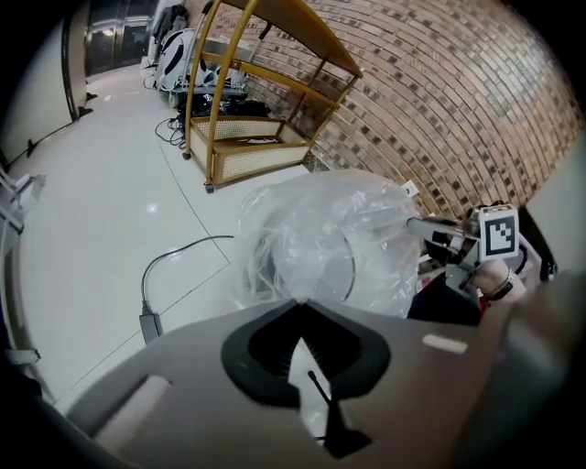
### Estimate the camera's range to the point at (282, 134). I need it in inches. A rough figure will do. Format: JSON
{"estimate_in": 33}

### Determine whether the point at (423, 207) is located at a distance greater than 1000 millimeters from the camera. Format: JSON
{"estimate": false}

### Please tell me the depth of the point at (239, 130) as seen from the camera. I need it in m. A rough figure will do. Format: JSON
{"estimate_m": 0.62}

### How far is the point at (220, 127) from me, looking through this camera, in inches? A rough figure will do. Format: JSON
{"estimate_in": 21}

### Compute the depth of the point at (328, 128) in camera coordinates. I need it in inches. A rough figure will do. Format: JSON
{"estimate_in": 29}

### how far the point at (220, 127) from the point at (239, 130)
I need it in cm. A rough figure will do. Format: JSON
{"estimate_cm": 13}

